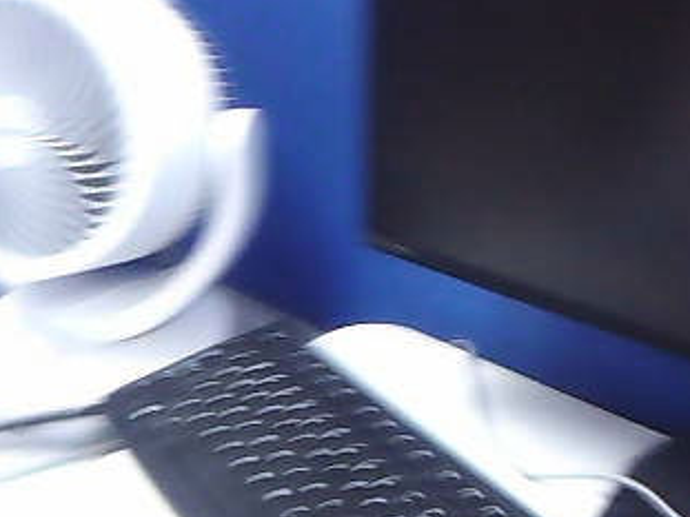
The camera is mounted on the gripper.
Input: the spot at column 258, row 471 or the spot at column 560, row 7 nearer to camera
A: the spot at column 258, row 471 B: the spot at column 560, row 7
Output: B
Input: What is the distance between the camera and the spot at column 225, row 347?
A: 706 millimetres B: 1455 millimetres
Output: A
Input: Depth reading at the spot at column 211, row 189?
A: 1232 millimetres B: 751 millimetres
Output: B
